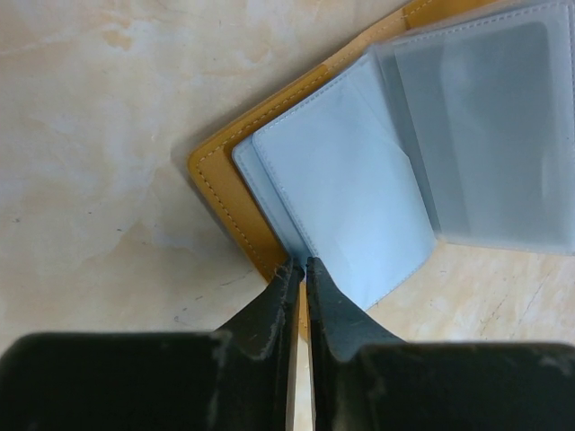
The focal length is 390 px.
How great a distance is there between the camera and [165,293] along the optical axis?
0.435ft

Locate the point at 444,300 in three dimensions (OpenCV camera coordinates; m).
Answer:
(0.088, 0.047, 0.213)

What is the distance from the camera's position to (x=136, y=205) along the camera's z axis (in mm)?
120

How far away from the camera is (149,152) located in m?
0.12

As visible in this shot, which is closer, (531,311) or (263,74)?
(263,74)

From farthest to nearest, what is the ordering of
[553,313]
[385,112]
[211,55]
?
[553,313] > [385,112] > [211,55]

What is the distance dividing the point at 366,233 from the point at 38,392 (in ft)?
0.43

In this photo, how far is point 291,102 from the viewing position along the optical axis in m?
0.13

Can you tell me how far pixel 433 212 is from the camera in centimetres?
16.5

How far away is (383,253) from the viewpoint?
0.524ft

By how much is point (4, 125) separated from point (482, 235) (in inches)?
6.41

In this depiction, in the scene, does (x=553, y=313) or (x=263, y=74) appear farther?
(x=553, y=313)

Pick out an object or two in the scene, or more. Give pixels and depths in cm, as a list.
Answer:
- counter [49, 135]: 10.5 cm
- open card holder [225, 184]: 12.8 cm

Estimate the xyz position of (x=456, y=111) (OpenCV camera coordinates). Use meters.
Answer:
(0.059, -0.036, 0.131)

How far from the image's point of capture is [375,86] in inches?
5.47

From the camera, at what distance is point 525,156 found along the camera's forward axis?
122 mm

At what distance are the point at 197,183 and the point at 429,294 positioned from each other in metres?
0.14
